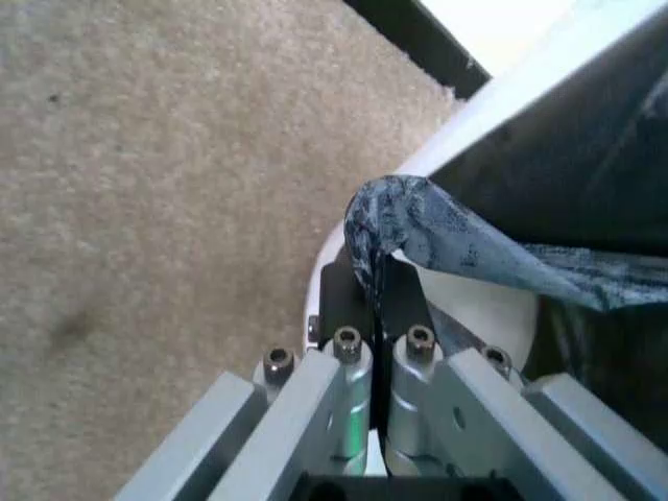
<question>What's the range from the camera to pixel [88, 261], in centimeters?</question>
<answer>Somewhere near 18 centimeters.</answer>
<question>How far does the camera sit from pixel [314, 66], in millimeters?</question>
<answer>Close to 344 millimeters.</answer>
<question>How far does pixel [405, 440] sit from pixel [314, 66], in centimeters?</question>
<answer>Just about 31 centimeters.</answer>
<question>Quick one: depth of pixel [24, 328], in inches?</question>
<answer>6 inches.</answer>
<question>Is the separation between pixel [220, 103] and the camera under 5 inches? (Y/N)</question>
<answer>N</answer>
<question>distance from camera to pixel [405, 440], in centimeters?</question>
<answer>The camera is 9 centimeters from pixel [405, 440].</answer>
